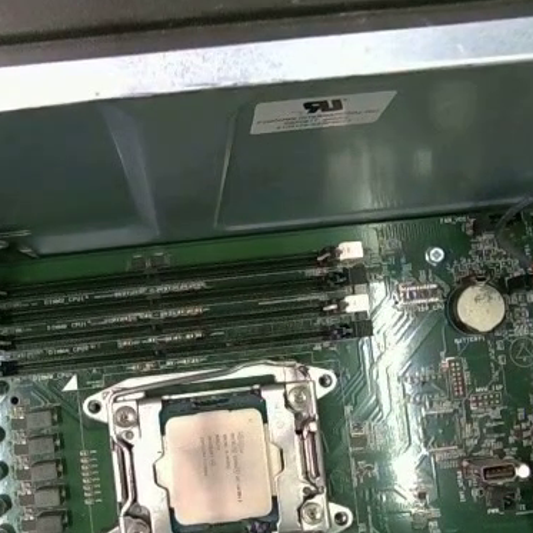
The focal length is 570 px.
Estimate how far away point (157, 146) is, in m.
0.137
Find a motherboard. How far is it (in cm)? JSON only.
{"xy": [55, 420], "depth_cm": 22.9}
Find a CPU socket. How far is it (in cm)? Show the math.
Position in the image: (217, 449)
Edge pixels: (116, 475), (322, 450)
Span in pixels = √((322 − 116)² + (475 − 450)²) = 208 px
Real span ≈ 8.3 cm
Distance from the camera = focal length × real span ÷ span in pixels = 570 × 8.3 ÷ 208 = 22.7 cm
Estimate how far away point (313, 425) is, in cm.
22.7
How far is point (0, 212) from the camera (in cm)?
18.0
